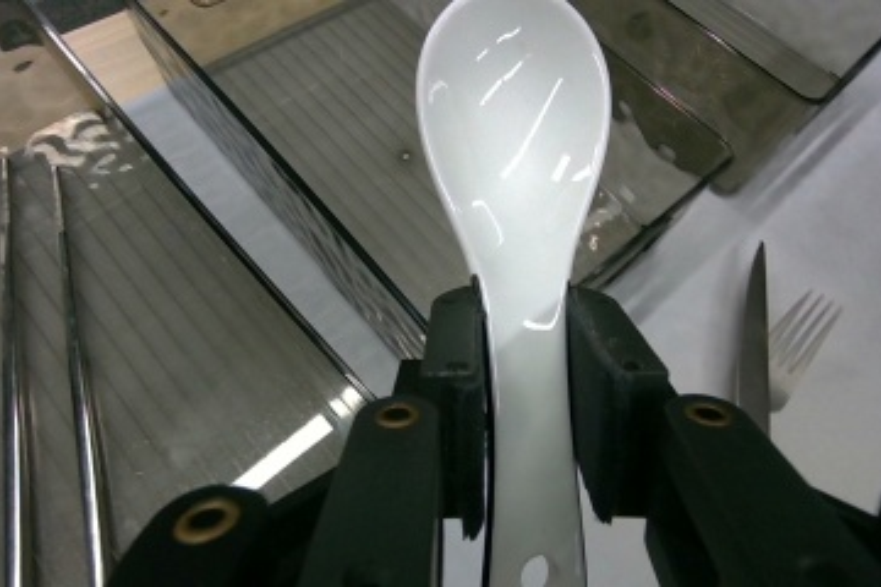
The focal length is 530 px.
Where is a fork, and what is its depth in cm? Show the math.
Position in the image: (803, 326)
Edges: (770, 335), (811, 361)
Apparent span = sqrt((811 - 770)**2 + (361 - 335)**2) = 49 px
True span ~ 2.4 cm
Distance = focal length * true span / apparent span = 530 * 2.4 / 49 = 26.0 cm
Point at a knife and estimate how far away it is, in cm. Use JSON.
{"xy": [752, 363], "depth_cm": 26.3}
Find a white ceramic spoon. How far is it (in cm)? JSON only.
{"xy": [510, 79], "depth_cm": 9.2}
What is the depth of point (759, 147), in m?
0.273
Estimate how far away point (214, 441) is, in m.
0.223
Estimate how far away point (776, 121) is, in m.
0.256
